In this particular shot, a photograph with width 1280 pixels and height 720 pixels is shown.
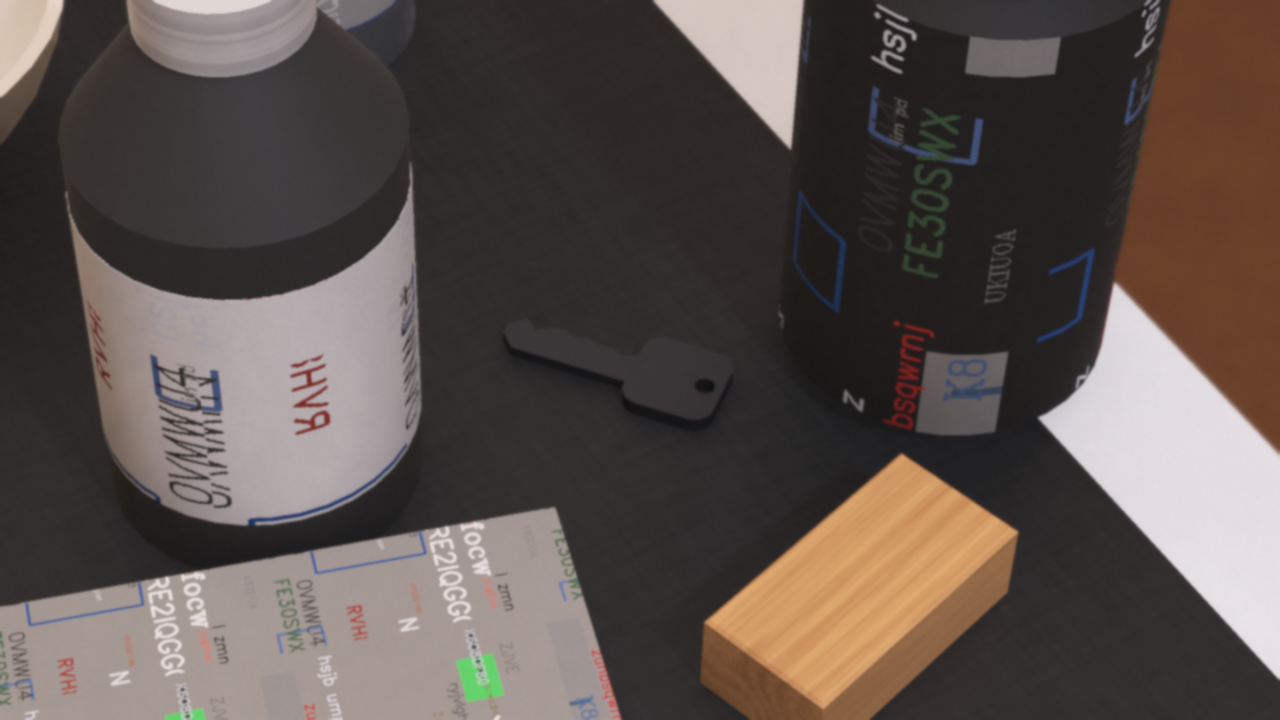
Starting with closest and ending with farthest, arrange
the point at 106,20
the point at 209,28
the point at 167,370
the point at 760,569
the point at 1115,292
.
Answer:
1. the point at 209,28
2. the point at 167,370
3. the point at 760,569
4. the point at 1115,292
5. the point at 106,20

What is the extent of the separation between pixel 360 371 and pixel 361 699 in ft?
0.18

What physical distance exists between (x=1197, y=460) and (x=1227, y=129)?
1.16 metres

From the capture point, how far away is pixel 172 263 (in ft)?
1.58

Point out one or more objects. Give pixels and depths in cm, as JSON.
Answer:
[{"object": "bottle", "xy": [247, 278], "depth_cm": 48.4}]

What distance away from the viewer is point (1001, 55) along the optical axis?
1.613 feet

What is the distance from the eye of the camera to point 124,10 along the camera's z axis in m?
0.65

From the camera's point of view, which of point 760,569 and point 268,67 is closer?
point 268,67

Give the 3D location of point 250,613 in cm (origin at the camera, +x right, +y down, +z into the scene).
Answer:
(-6.8, 4.4, 52.0)

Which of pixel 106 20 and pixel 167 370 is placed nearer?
pixel 167 370

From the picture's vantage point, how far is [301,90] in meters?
0.48

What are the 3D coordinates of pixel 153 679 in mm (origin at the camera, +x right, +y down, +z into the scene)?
(-83, 55, 509)

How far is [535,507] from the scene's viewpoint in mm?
553

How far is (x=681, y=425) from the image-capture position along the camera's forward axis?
56.7 cm

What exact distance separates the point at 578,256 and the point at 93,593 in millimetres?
129

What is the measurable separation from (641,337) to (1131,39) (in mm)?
127

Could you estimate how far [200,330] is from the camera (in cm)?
49.3

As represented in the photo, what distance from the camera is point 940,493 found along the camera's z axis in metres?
0.53
